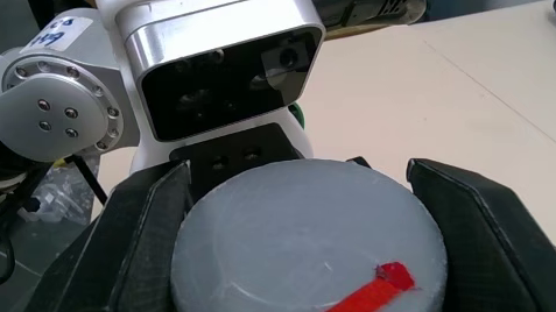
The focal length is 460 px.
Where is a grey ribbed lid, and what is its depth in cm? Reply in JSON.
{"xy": [308, 264], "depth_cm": 7.3}
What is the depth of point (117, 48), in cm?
10.2
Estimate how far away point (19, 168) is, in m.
0.243
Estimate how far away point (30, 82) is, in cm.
19.5
